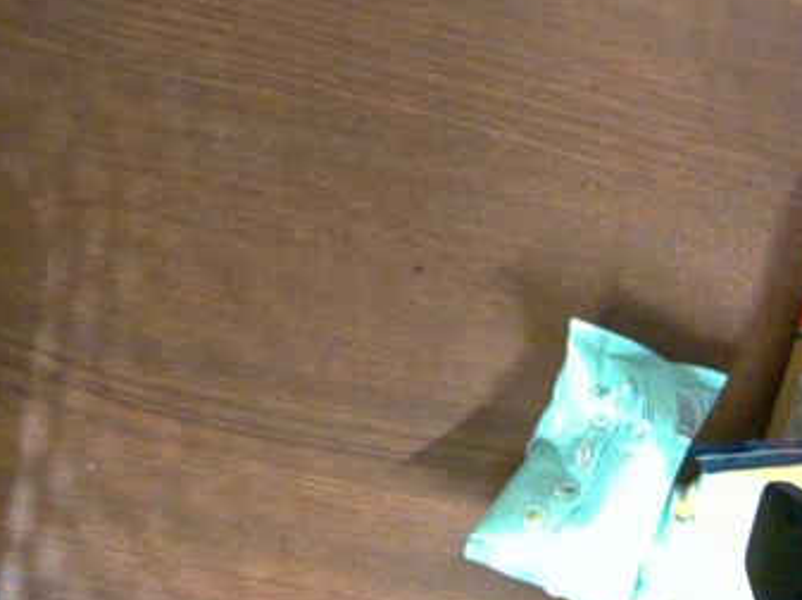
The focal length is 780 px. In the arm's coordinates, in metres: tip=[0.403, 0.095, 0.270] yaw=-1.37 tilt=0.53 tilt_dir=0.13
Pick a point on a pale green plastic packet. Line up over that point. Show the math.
Pale green plastic packet: pixel (569, 532)
Spot straight below the gripper: (347, 371)
Gap right in the picture ≈ 0.096 m
Gap up in the picture ≈ -0.065 m
Picture right, in the arm's axes = (cos(yaw), sin(yaw)) = (cos(-1.37), sin(-1.37)) = (0.199, -0.980)
Picture up, in the arm's axes = (-sin(yaw), cos(yaw)) = (0.980, 0.199)
Move = gap right * picture right + gap up * picture up = 0.096 * (0.199, -0.980) + (-0.065) * (0.980, 0.199) = (-0.045, -0.107) m
Target = tip + move = (0.403, 0.095) + (-0.045, -0.107) = (0.358, -0.012) m
Length of the move = sqrt((-0.045)^2 + (-0.107)^2) = 0.116 m
Already lined up (within 0.02 m)? 0.116 >= 0.02, so no
